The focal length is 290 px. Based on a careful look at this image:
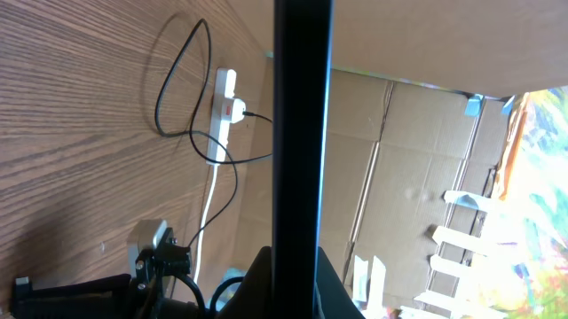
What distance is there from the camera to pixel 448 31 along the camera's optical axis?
0.49m

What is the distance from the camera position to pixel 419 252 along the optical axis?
1052 millimetres

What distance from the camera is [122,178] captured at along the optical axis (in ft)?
1.15

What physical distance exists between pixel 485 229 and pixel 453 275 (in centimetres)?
20.4

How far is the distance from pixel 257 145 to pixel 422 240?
2.277ft

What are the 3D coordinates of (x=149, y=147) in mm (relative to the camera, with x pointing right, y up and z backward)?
(-186, 17, -396)

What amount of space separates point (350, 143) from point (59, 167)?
88.1cm

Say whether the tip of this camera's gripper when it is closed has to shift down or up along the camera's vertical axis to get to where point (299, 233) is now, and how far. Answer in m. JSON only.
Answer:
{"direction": "up", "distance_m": 0.018}

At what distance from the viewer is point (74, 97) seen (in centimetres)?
25.7

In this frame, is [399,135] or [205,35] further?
[399,135]

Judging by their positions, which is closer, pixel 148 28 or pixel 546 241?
pixel 148 28

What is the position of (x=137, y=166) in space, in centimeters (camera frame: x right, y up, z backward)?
(-19.3, -0.8, -37.5)

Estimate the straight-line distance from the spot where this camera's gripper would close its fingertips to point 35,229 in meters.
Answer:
0.26

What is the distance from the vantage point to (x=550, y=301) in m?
1.03

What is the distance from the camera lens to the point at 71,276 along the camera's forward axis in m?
0.30

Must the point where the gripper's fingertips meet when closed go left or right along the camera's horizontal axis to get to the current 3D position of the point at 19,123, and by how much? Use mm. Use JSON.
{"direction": "left", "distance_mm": 199}

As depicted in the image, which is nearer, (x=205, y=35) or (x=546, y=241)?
(x=205, y=35)

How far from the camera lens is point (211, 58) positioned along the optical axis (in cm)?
53.6

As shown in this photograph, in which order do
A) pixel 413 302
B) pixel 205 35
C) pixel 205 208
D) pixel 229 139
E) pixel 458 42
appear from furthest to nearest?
pixel 413 302
pixel 229 139
pixel 205 208
pixel 458 42
pixel 205 35

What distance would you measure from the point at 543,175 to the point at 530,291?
0.43m

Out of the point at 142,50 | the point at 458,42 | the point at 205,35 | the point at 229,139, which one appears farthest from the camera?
the point at 229,139

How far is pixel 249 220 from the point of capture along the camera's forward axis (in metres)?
1.10

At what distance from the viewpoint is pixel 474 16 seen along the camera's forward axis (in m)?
0.42

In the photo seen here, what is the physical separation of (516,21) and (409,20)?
14.6 cm

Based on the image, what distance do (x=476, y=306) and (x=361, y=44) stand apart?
41.25 inches

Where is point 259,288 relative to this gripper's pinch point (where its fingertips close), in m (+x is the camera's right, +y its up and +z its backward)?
(-0.005, 0.004, 0.028)

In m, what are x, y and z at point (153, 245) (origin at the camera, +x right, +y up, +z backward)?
(-0.109, -0.072, -0.239)
